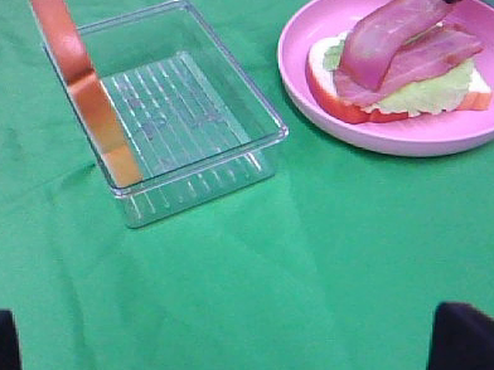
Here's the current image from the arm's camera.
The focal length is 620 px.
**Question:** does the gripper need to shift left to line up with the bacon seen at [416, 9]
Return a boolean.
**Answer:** False

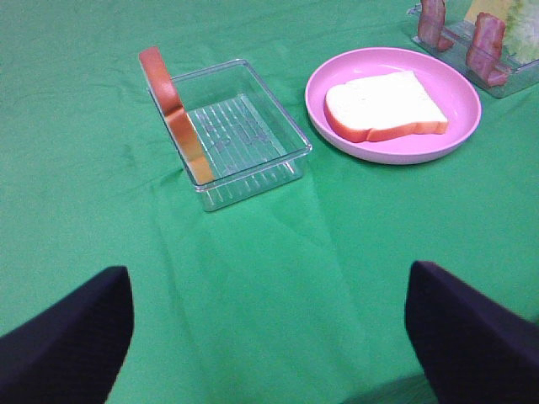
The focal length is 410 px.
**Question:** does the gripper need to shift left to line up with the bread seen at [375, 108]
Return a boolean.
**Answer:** False

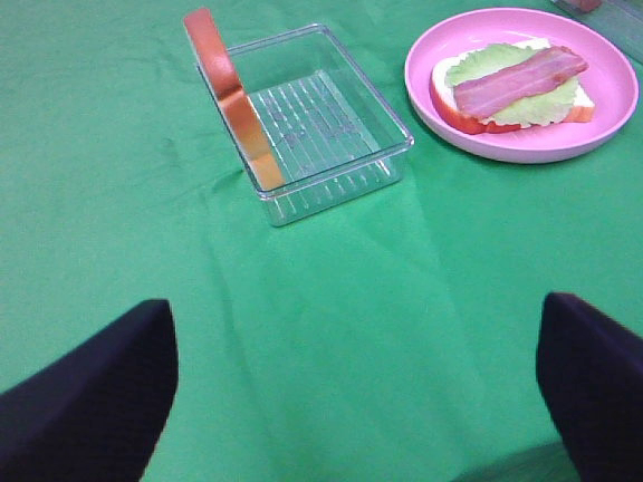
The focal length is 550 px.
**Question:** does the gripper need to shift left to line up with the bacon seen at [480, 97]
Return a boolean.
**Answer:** False

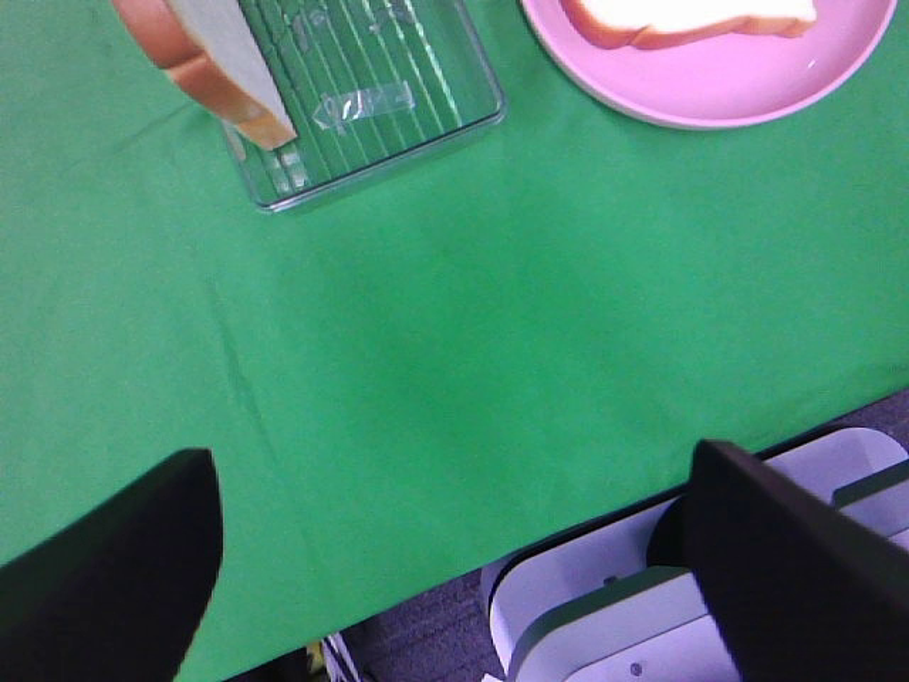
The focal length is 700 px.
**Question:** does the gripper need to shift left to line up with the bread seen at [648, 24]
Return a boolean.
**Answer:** False

